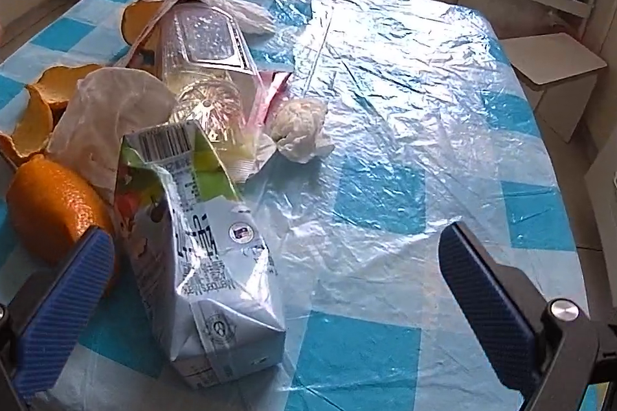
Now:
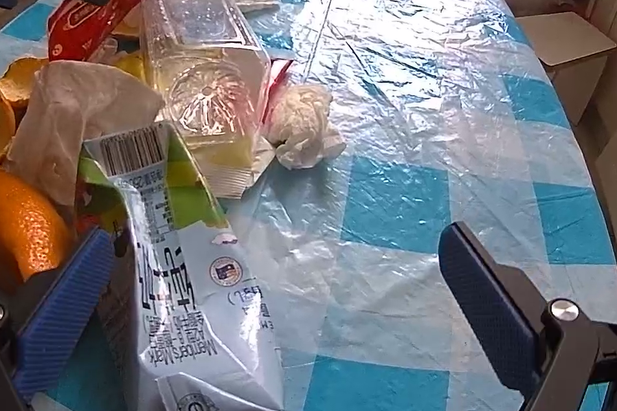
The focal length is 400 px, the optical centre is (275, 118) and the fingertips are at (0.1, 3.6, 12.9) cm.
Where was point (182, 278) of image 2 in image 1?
[207, 236]
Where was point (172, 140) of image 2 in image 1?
[197, 135]
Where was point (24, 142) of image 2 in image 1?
[64, 136]
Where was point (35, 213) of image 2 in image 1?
[80, 192]
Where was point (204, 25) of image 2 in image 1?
[211, 48]
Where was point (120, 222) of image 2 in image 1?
[157, 195]
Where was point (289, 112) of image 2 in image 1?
[291, 115]
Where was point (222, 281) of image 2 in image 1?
[238, 240]
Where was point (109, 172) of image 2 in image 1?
[145, 158]
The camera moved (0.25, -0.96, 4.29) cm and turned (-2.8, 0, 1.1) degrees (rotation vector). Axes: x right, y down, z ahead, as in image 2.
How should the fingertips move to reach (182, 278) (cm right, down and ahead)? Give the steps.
Match in image 1: (207, 236)
Lens distortion: too large to triangulate
Depth: about 11.8 cm
Right of the camera: about -3.0 cm
Down from the camera: about 5.1 cm
From the fingertips = (right, down, depth) - fingertips = (-3.0, 5.1, 11.8) - (0.1, 3.6, 12.9) = (-3.1, 1.5, -1.1) cm
Would the fingertips close on that exact spot? maybe
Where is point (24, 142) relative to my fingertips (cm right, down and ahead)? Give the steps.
Match in image 1: (64, 136)
Lens distortion: too large to triangulate
Depth: about 18.4 cm
Right of the camera: about -13.5 cm
Down from the camera: about 1.3 cm
From the fingertips = (right, down, depth) - fingertips = (-13.5, 1.3, 18.4) - (0.1, 3.6, 12.9) = (-13.6, -2.3, 5.5) cm
Would the fingertips close on that exact spot? no
